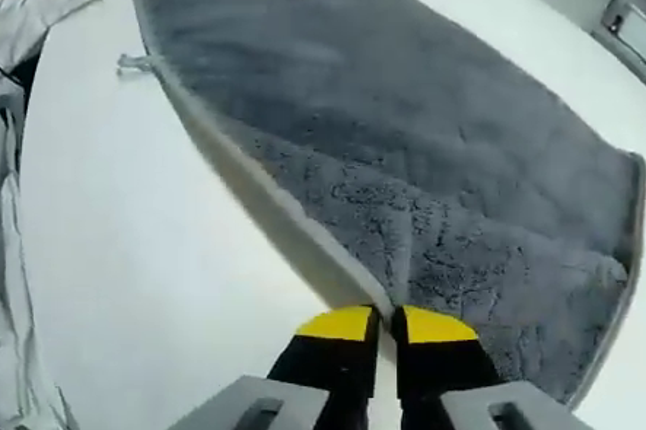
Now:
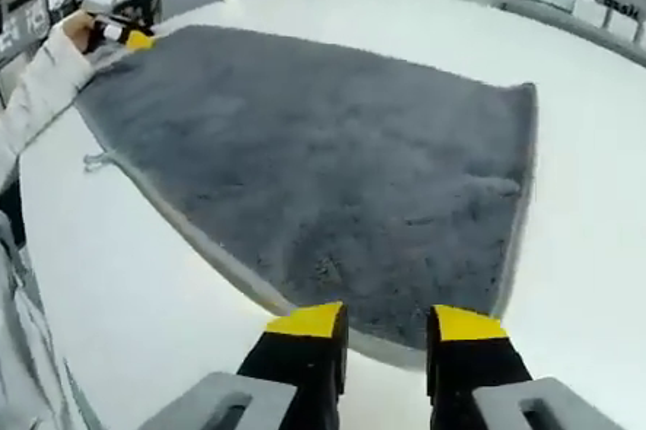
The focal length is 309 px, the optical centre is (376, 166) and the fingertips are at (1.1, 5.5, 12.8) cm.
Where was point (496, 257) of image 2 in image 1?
[589, 343]
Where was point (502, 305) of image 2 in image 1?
[580, 395]
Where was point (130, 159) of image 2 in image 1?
[179, 75]
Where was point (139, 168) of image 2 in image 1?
[189, 91]
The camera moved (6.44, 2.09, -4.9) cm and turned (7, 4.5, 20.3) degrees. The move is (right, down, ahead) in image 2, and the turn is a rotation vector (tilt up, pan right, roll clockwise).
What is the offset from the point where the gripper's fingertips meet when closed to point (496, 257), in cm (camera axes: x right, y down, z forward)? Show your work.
Match in image 1: (589, 343)
Lens distortion: too large to triangulate
Estimated depth ≈ 17.3 cm
Right of the camera ≈ 7.3 cm
Down from the camera ≈ 5.6 cm
Offset = (right, down, depth) − fingertips = (7.3, 5.6, 17.3) − (1.1, 5.5, 12.8) = (6.2, 0.1, 4.5) cm
Would closing now pinch that exact spot? no
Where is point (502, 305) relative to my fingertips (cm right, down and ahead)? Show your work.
Match in image 1: (580, 395)
Lens distortion: too large to triangulate
Estimated depth ≈ 15.1 cm
Right of the camera ≈ 7.1 cm
Down from the camera ≈ 7.8 cm
Offset = (right, down, depth) − fingertips = (7.1, 7.8, 15.1) − (1.1, 5.5, 12.8) = (6.0, 2.3, 2.3) cm
Would closing now pinch that exact spot? no
